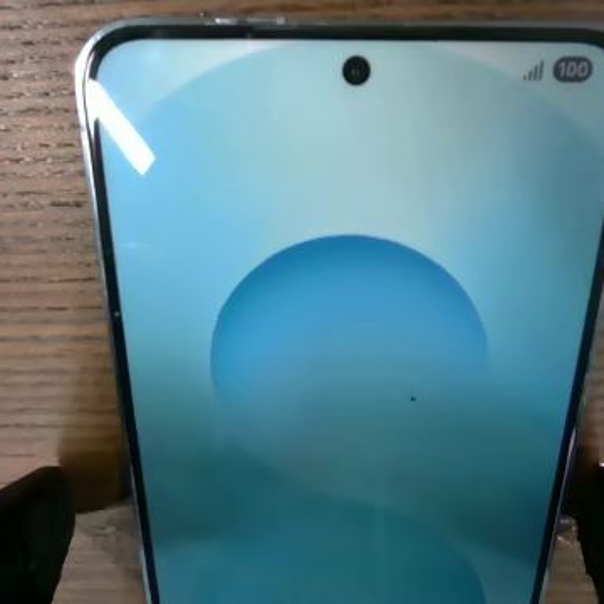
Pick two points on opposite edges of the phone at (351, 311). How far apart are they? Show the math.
Actual size ≈ 7.4 cm
Opposite edges: (108, 311), (599, 311)
Size in pixels = 599 - 108 = 491 px
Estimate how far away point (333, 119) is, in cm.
7.1
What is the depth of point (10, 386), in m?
0.092
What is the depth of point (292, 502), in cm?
9.0
